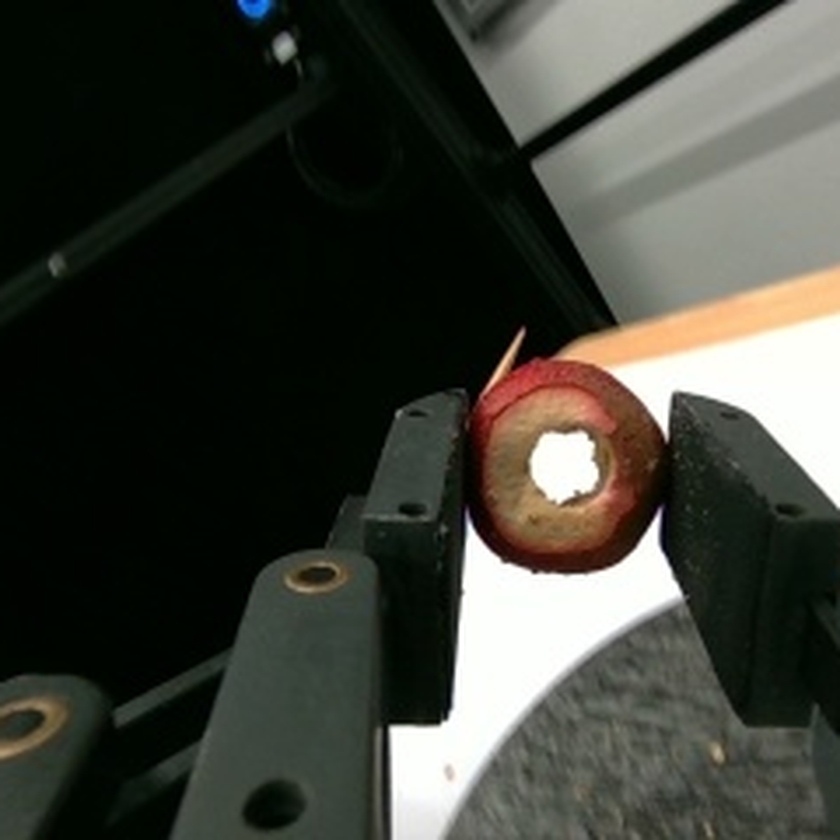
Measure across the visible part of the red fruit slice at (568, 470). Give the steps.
True span ≈ 2.9 cm
Endpoints: (568, 362), (568, 572)
Span in pixels = 572 − 362 = 210 px
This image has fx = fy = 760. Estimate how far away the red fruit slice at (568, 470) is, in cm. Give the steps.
Distance = focal length × true span / span in pixels = 760 × 2.9 / 210 = 10.5 cm
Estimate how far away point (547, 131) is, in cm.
138.7
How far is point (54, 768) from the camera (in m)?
0.051
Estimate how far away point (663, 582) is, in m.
0.329
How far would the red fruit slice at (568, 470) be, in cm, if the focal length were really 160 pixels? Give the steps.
Distance = focal length × true span / span in pixels = 160 × 2.9 / 210 = 2.2 cm
